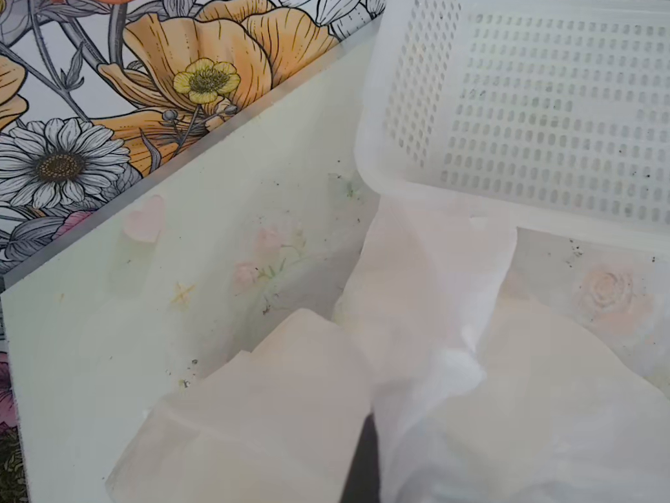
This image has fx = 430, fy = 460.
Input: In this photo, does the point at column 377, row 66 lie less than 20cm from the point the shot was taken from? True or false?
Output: False
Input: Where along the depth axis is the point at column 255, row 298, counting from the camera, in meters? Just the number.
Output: 0.435
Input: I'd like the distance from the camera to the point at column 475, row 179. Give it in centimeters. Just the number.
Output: 37.1
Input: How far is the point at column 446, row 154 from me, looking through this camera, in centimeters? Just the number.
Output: 38.1
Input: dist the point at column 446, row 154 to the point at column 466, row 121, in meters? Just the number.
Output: 0.036
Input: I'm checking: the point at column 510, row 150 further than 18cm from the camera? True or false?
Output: True
